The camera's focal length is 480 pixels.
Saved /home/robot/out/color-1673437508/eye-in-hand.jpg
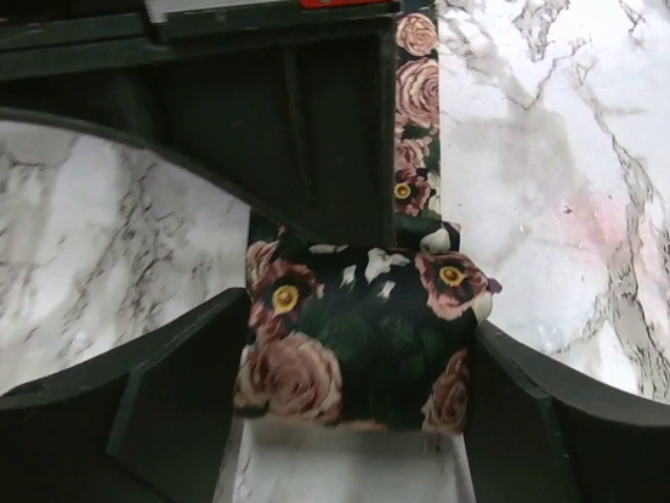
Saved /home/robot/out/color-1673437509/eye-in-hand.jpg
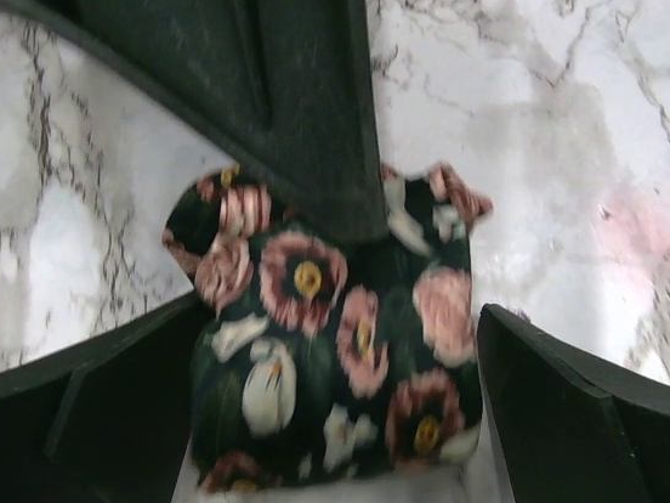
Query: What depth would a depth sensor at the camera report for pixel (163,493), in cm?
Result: 11.5 cm
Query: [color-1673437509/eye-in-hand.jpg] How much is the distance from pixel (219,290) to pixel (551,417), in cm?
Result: 7.6 cm
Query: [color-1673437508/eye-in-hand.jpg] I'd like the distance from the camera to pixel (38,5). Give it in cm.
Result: 9.5 cm
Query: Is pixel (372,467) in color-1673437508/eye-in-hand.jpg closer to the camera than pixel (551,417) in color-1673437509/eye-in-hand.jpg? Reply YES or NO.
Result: NO
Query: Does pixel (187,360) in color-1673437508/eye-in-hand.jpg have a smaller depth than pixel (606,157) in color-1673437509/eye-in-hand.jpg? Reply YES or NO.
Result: YES
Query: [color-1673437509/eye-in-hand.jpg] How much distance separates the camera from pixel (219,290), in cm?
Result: 10.9 cm
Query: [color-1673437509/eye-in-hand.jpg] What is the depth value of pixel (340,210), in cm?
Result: 11.0 cm
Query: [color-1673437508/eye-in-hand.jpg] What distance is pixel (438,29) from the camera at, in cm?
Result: 22.7 cm
